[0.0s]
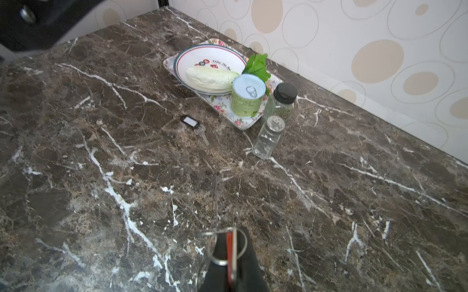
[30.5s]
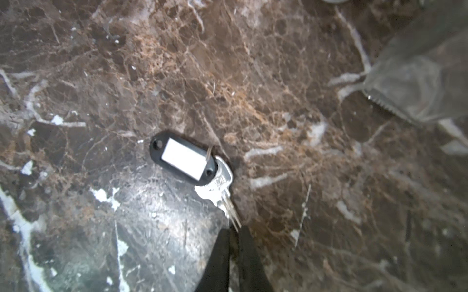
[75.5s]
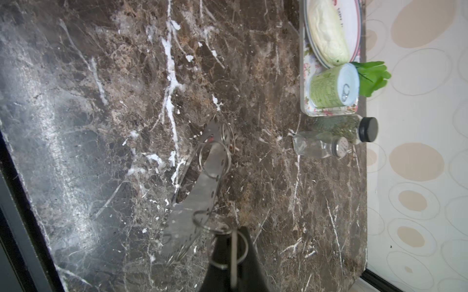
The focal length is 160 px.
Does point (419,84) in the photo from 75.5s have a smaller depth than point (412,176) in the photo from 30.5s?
no

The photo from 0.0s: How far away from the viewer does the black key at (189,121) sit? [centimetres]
36.9 cm

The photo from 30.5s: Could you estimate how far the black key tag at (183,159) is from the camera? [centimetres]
10.6 cm

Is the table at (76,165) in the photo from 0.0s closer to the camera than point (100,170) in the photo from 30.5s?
no

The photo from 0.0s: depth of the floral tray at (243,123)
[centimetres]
38.6 cm

